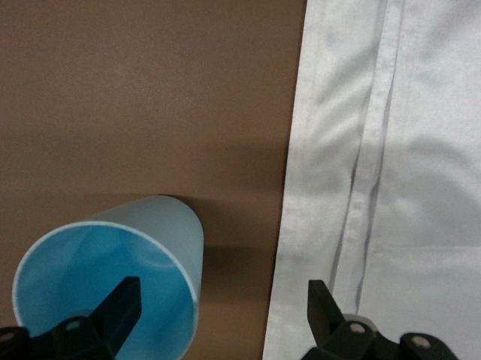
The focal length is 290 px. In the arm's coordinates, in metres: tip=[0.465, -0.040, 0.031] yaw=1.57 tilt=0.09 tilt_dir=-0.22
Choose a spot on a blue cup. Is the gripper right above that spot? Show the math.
Blue cup: at (149, 238)
Where the gripper would land: (229, 263)
Gap right in the picture ≈ -0.025 m
Gap up in the picture ≈ 0.049 m
Picture right, in the arm's axes = (cos(yaw), sin(yaw)) = (cos(1.57), sin(1.57)) = (0.001, 1.000)
Picture up, in the arm's axes = (-sin(yaw), cos(yaw)) = (-1.000, 0.001)
Move = gap right × picture right + gap up × picture up = -0.025 × (0.001, 1.000) + 0.049 × (-1.000, 0.001) = (-0.049, -0.025) m
Target = tip + move = (0.465, -0.040) + (-0.049, -0.025) = (0.416, -0.065) m
Distance to move = √((-0.049)² + (-0.025)²) = 0.055 m
Lined up (within 0.02 m)? 0.055 ≥ 0.02, so no
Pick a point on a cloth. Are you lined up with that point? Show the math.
Cloth: at (381, 210)
Where the gripper would land: (229, 263)
Gap right in the picture ≈ 0.100 m
Gap up in the picture ≈ 0.037 m
Picture right, in the arm's axes = (cos(yaw), sin(yaw)) = (cos(1.57), sin(1.57)) = (0.001, 1.000)
Picture up, in the arm's axes = (-sin(yaw), cos(yaw)) = (-1.000, 0.001)
Move = gap right × picture right + gap up × picture up = 0.100 × (0.001, 1.000) + 0.037 × (-1.000, 0.001) = (-0.037, 0.100) m
Target = tip + move = (0.465, -0.040) + (-0.037, 0.100) = (0.428, 0.060) m
Distance to move = √((-0.037)² + 0.100²) = 0.107 m
Lined up (within 0.02 m)? 0.107 ≥ 0.02, so no
